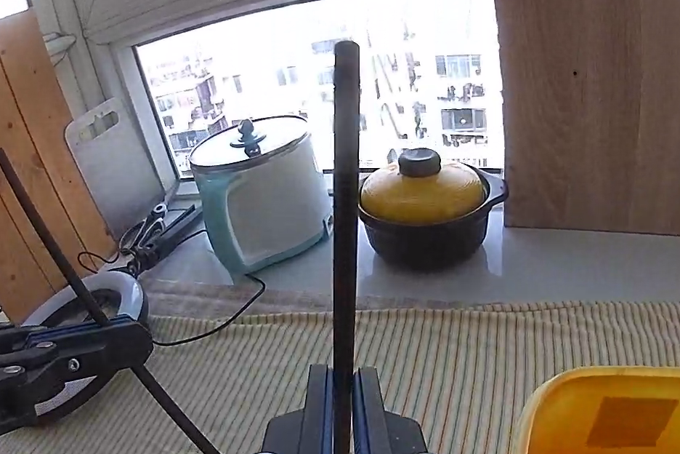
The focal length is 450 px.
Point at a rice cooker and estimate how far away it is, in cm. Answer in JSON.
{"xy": [259, 182], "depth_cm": 51.7}
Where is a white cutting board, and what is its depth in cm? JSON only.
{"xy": [110, 155], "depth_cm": 69.0}
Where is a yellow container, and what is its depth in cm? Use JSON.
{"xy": [671, 451], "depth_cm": 20.3}
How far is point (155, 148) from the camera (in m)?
0.77
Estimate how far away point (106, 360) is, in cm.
15.7
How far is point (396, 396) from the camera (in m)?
0.38
